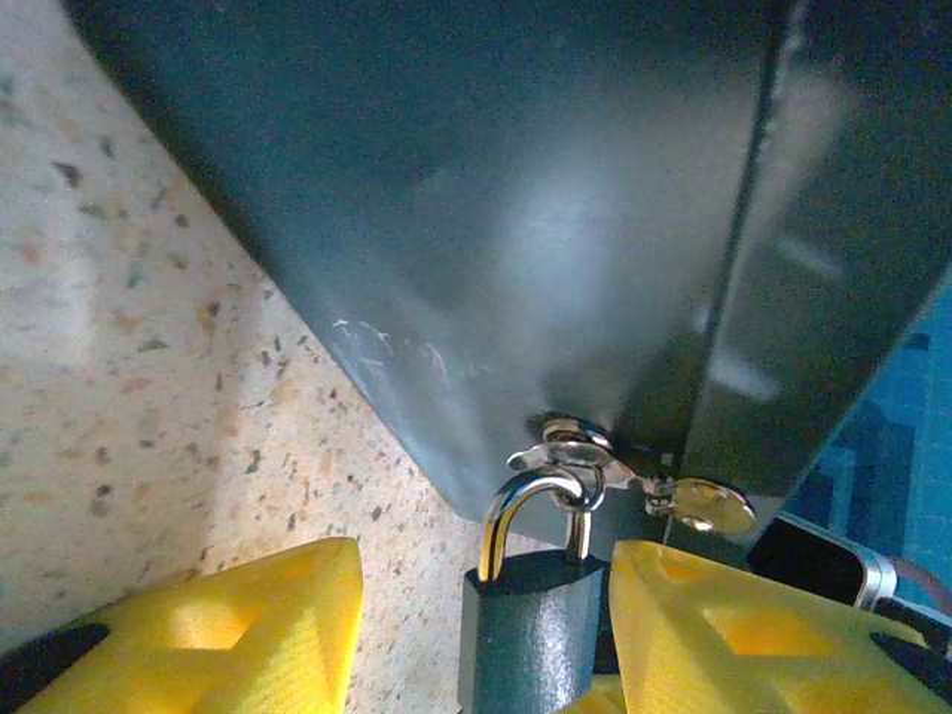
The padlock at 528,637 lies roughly 0.5 inches from the fingertips.
